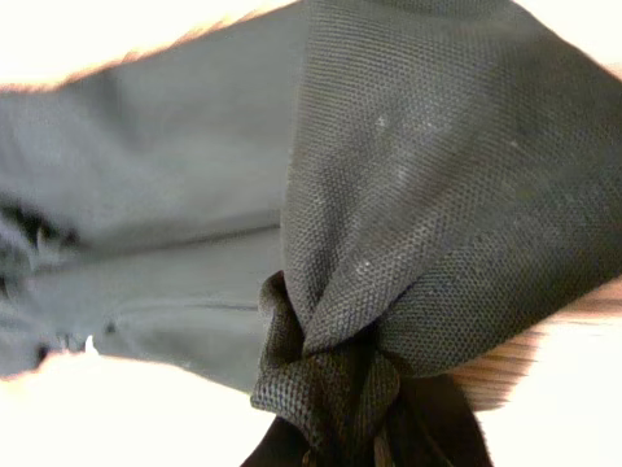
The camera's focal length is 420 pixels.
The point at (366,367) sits 8.9 cm from the camera.
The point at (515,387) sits 16.5 cm from the camera.
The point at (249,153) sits 20.1 cm from the camera.
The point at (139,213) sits 25.2 cm from the camera.
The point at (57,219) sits 29.6 cm from the camera.
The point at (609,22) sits 11.2 cm from the camera.
